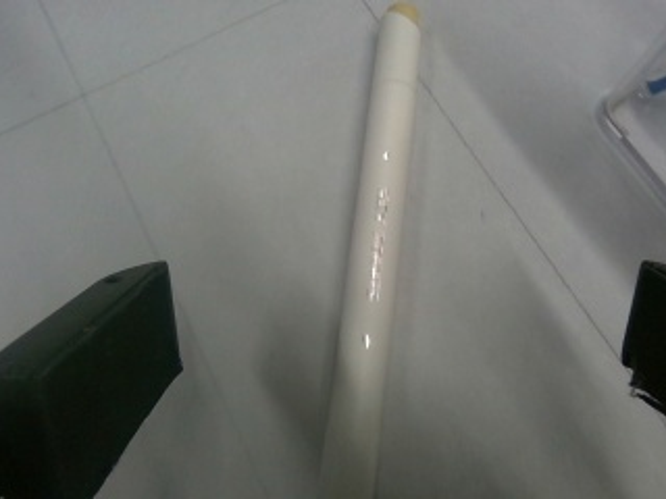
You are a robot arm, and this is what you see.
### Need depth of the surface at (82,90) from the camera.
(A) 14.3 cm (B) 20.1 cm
(A)

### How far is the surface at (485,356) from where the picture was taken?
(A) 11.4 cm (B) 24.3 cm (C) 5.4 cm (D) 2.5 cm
(A)

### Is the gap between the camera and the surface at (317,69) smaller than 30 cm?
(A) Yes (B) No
(A)

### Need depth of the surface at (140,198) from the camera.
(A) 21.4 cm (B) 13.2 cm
(B)

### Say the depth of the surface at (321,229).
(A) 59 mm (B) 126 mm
(B)

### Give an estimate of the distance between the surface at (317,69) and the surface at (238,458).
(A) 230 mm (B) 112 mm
(B)

